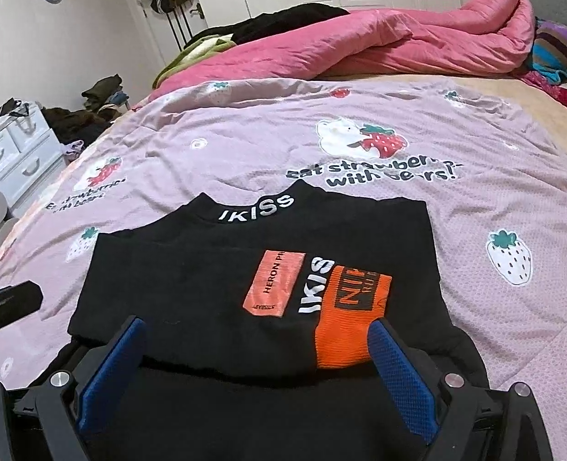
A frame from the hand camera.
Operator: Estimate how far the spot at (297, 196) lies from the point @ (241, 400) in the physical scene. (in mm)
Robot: 235 mm
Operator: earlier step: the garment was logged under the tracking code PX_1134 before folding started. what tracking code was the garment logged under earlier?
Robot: it was logged under PX_1134.
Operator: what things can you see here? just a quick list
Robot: black garment, strawberry-print sheet, pink duvet, white drawers, dark clothes, blue-padded gripper parts
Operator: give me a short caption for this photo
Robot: a folded black garment with bold lettering lies on a strawberry-print bed sheet in front of a robot gripper.
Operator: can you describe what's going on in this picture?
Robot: a black garment with white and orange lettering patches is laid out on a bed with a pale strawberry-print sheet. a pink duvet is bunched up at the back, and there's a white drawer unit off to the left with dark clothes near it. two dark gripper parts with blue pads reach in from the bottom.
